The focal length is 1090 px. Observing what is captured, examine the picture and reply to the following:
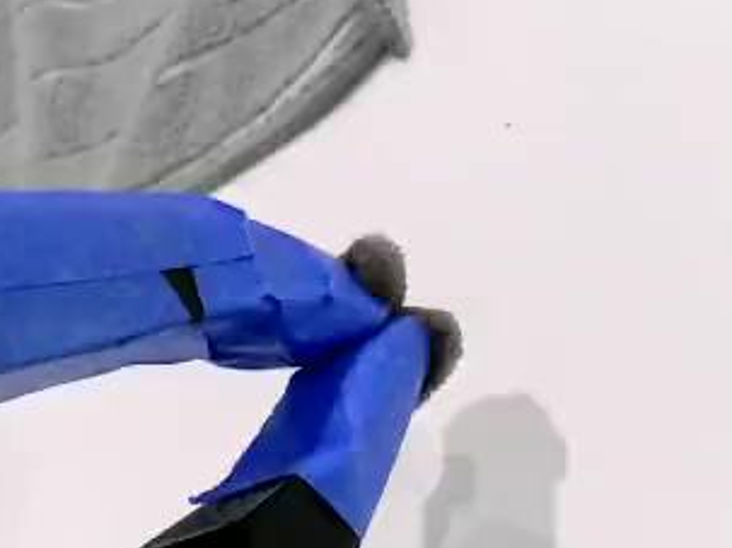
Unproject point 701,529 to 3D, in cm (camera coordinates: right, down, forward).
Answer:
(4.3, 3.3, 13.8)

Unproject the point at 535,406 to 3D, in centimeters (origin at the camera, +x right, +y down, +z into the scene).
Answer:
(2.5, 2.0, 16.2)

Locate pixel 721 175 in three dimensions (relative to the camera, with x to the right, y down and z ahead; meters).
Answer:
(0.050, -0.014, 0.151)

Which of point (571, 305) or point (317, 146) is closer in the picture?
point (571, 305)

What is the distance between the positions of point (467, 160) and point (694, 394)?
63mm

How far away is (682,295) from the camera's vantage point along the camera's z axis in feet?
0.491

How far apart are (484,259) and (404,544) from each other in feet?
0.153

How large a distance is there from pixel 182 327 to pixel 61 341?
0.046ft

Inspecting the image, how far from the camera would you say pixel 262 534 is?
0.320 feet

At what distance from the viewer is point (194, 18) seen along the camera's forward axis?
27.4cm

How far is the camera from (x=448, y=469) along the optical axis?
0.560ft

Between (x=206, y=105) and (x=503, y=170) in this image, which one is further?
(x=206, y=105)

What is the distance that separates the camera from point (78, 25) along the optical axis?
320 mm

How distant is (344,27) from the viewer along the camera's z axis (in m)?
0.227

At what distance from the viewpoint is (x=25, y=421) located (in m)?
0.262

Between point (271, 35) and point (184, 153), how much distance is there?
1.31 inches

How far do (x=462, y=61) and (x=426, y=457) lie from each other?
72mm

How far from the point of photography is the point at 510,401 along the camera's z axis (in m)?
0.166

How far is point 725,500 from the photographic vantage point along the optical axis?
13.7cm

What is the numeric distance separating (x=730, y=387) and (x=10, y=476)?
6.91 inches
